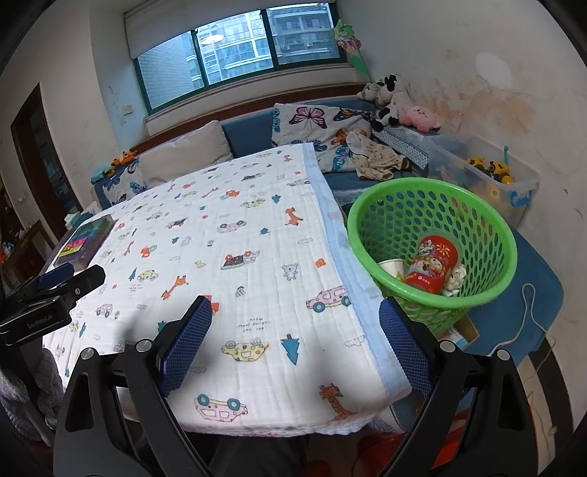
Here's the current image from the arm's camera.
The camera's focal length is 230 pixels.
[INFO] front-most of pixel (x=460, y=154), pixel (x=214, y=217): Pixel (x=214, y=217)
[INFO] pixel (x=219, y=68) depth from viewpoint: 1.630 m
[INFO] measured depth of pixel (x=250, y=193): 0.462 m
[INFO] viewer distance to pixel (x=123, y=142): 1.326 m
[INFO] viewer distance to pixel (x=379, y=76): 1.285 m
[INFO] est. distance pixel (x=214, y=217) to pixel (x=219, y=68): 2.070 m
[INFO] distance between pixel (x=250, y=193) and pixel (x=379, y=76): 1.551 m
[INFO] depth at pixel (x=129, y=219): 0.527 m
